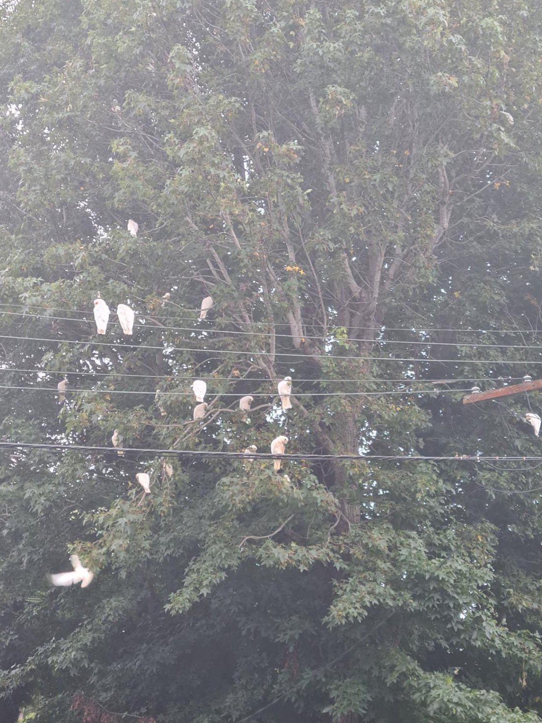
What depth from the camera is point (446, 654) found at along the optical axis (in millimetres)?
12918

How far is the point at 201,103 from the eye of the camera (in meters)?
12.6

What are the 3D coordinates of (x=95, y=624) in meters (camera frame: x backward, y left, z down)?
(-12.99, 2.40, 3.60)

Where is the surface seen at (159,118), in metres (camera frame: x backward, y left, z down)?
(-13.34, 1.54, -3.37)

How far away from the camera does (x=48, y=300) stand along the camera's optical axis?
12.3 m

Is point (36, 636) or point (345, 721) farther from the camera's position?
point (36, 636)

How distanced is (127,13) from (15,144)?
3129 mm

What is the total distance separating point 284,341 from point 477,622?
4.61 m

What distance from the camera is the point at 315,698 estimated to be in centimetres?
1269

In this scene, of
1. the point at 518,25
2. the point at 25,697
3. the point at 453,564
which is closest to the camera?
the point at 453,564

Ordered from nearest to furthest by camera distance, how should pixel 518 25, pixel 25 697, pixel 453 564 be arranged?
pixel 453 564 → pixel 518 25 → pixel 25 697

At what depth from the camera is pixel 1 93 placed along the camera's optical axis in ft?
53.0

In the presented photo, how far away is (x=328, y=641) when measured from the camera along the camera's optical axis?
493 inches

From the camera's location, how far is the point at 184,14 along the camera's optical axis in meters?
13.1

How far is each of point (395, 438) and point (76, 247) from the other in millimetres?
5105

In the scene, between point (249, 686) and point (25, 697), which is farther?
point (25, 697)

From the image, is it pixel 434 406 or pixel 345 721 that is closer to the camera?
pixel 345 721

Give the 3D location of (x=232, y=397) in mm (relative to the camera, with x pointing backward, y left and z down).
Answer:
(-12737, 514, 485)

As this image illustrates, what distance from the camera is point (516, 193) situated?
47.1 ft

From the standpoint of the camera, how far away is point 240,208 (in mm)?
12025

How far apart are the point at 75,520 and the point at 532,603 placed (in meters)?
6.31

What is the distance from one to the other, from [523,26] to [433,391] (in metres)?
5.25

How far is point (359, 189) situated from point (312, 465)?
3872 millimetres
